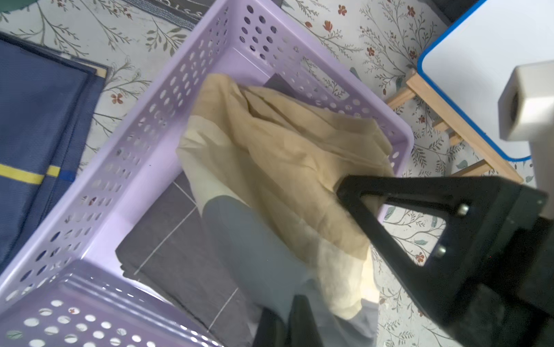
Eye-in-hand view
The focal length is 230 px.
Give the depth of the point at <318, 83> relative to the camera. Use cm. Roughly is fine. Around 28 centimetres.
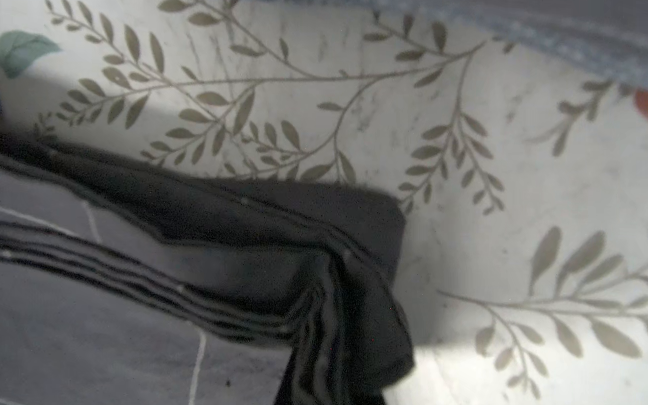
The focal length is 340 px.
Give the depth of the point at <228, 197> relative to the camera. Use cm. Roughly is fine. Around 9 centimetres.
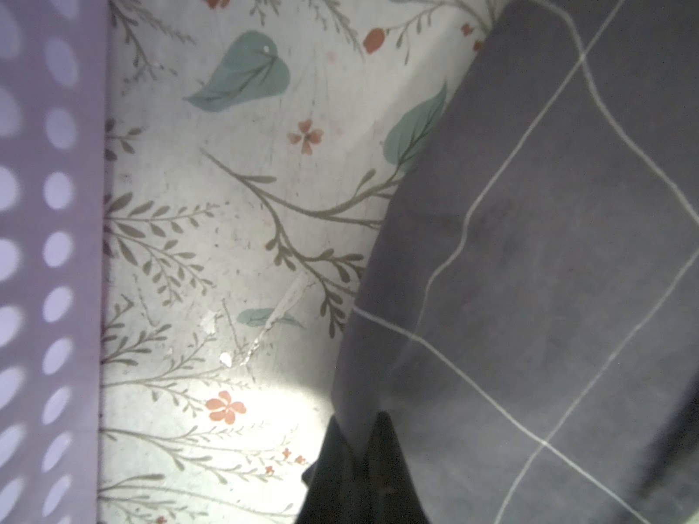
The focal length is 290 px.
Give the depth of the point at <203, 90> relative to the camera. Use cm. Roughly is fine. Around 10 centimetres.
